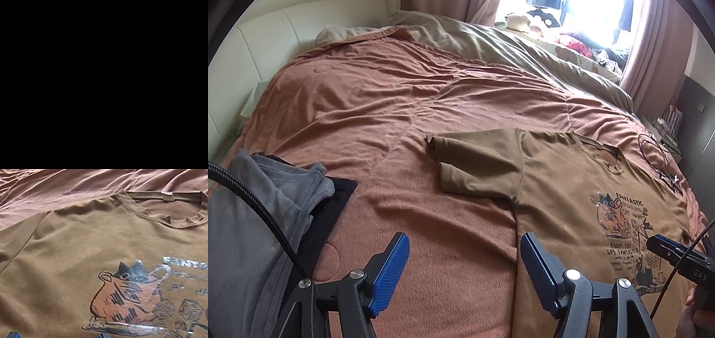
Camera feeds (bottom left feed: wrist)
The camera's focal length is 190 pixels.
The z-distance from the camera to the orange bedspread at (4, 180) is 0.639m.
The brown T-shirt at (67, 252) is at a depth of 0.291m.
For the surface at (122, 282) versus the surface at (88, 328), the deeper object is the surface at (122, 282).
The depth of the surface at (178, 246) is 0.275m.
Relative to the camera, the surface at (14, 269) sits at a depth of 0.273m.
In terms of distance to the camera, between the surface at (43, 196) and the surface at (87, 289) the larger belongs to the surface at (43, 196).
